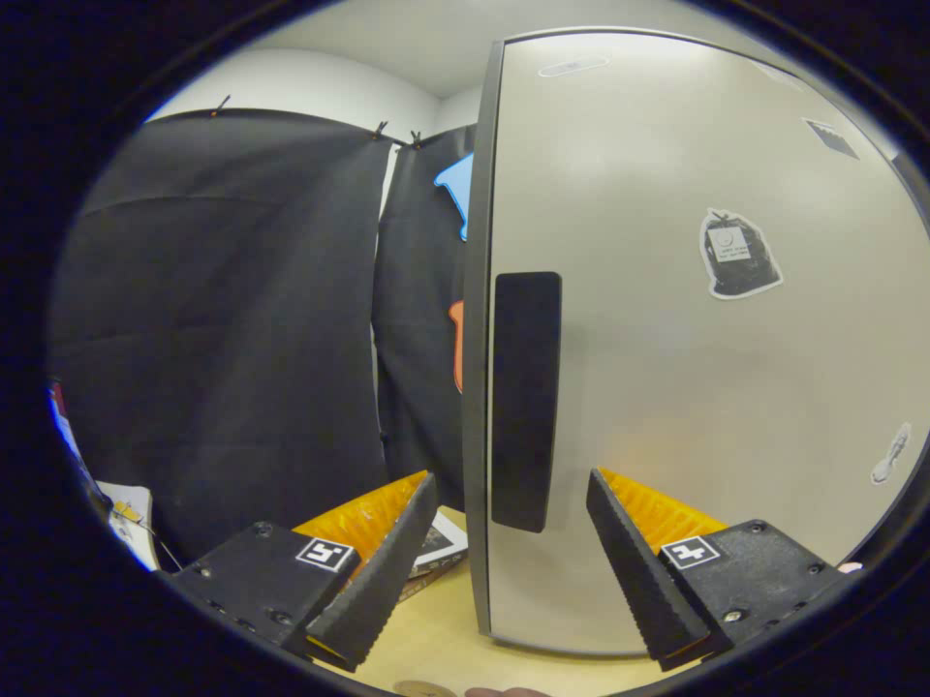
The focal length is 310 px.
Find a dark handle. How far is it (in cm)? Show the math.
Pixel: (527, 291)
Endpoints: (492, 400), (557, 402)
Apparent size = √((557 − 492)² + (402 − 400)²) = 65 px
Physical size ≈ 2.8 cm
Depth = focal length × physical size ÷ apparent size = 310 × 2.8 ÷ 65 = 13.4 cm
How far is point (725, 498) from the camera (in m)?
0.118
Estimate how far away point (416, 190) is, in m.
0.978
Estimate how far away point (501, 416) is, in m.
0.134
